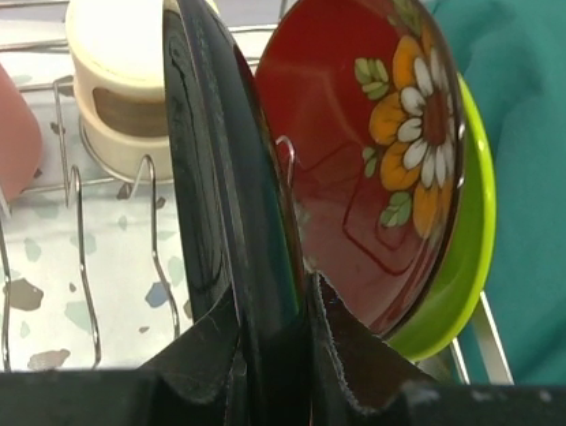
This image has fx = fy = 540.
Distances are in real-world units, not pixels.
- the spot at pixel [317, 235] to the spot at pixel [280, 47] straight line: 9.4 cm
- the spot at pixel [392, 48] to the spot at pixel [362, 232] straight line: 7.4 cm
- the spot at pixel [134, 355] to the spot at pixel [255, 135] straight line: 21.6 cm
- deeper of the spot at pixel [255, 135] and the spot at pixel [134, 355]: the spot at pixel [134, 355]
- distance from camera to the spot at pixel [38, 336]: 28.2 cm
